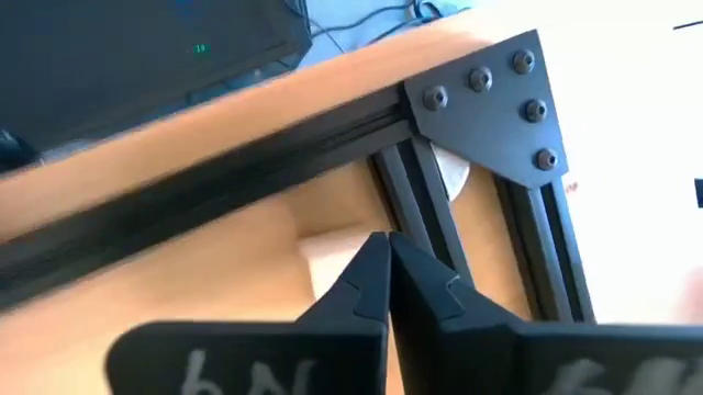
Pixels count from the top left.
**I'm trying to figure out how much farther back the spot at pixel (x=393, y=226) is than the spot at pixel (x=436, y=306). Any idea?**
~0.084 m

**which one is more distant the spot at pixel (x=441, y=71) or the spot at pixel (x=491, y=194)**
The spot at pixel (x=491, y=194)

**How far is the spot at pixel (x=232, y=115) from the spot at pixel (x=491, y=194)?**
~0.111 m

